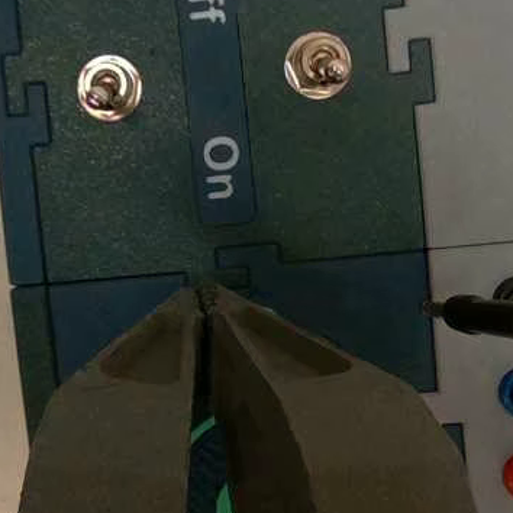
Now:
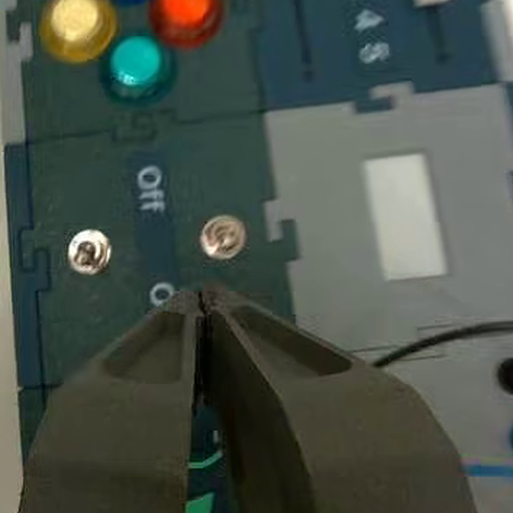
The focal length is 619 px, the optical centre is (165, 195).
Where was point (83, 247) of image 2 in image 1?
[100, 79]
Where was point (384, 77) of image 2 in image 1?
out of view
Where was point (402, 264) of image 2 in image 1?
out of view
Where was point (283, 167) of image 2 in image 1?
out of view
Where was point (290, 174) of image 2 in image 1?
out of view
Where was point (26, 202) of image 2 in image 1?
[11, 9]
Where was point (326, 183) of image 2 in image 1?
out of view
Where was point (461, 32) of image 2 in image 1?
out of view
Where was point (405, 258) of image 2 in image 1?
out of view
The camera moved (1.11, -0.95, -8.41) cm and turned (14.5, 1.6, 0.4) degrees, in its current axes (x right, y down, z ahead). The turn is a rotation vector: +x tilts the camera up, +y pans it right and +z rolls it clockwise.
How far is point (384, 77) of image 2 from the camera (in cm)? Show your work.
Match in image 1: out of view, so can't triangulate
Estimated depth ≈ 25.5 cm
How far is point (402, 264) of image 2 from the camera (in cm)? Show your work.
Match in image 1: out of view, so can't triangulate
Estimated depth ≈ 23.9 cm
